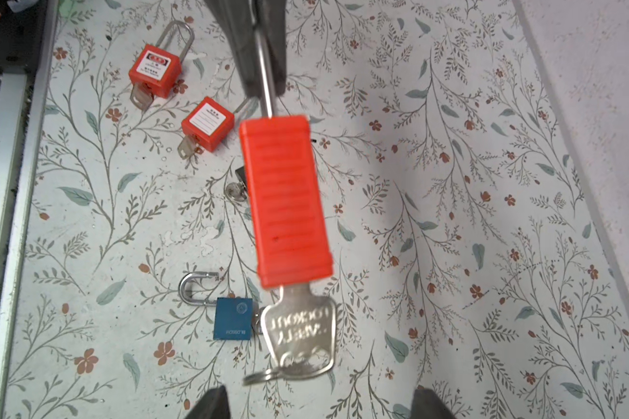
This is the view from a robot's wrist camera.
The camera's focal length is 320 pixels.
Operator: If y grows downward from the top of the photo, does the blue padlock @ (x=233, y=308) have a smaller y than the red padlock @ (x=156, y=69)?
a. no
b. yes
Robot: a
Operator: Is the red padlock @ (x=156, y=69) in the direction the gripper goes when it moves left in the camera image?
a. yes
b. no
Robot: a
Operator: If an object sitting exactly at the photo's centre swapped places with the red padlock @ (x=156, y=69), which way would the red padlock @ (x=156, y=69) move, left or right?
a. right
b. left
Robot: a
